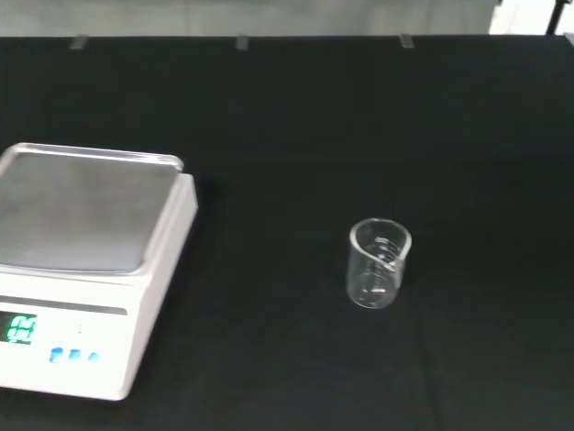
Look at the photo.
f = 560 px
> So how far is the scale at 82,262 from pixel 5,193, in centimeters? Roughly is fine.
13 centimeters
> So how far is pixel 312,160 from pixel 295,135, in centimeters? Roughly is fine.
5 centimeters
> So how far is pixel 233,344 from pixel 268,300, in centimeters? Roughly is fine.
6 centimeters
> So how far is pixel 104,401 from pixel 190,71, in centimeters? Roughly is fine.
53 centimeters
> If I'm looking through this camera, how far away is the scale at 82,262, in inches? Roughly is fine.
19 inches
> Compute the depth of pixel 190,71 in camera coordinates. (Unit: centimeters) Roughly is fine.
85 centimeters
